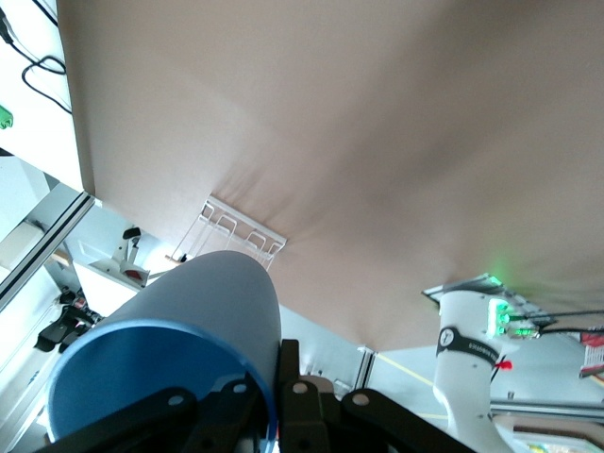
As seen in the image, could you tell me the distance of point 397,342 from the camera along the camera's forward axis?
1.290 meters

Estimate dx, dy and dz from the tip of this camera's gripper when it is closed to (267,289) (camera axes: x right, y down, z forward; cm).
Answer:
(-0.8, -2.9, 2.1)

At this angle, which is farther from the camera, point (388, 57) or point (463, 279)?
point (463, 279)

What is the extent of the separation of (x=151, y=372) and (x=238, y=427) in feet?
0.330

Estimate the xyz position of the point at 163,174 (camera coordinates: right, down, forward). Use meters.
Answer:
(-0.354, -0.136, 0.916)

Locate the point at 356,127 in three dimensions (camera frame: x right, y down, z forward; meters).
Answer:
(0.083, -0.160, 0.582)

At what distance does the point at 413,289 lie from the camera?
944mm

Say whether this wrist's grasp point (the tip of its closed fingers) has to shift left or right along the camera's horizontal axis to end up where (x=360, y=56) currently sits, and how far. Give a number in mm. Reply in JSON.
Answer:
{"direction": "right", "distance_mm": 84}

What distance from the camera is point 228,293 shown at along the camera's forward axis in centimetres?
14.5

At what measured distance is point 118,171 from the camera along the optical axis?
3.247 feet

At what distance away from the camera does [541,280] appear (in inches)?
28.61

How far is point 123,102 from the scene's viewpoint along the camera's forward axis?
74.0 centimetres

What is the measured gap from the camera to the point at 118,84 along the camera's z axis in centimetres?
70.0

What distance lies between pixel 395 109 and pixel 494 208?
0.820 ft

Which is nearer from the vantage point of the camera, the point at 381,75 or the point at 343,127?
the point at 381,75

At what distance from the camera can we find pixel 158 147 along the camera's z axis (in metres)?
0.831

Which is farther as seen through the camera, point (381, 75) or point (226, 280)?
point (381, 75)

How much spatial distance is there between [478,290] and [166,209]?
86.7 centimetres

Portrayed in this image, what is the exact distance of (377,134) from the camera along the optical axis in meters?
0.577

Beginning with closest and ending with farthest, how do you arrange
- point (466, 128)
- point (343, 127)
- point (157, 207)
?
point (466, 128)
point (343, 127)
point (157, 207)

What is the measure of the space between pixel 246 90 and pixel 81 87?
1.319 ft

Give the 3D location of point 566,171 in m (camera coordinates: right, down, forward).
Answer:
(0.370, -0.080, 0.510)

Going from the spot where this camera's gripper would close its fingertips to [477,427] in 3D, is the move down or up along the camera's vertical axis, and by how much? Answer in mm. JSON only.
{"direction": "down", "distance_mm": 319}

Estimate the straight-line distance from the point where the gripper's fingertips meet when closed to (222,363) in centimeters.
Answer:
5.1

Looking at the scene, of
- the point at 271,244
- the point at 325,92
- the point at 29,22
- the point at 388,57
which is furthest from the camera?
the point at 271,244

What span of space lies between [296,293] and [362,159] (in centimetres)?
71.9

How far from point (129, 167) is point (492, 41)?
86.5cm
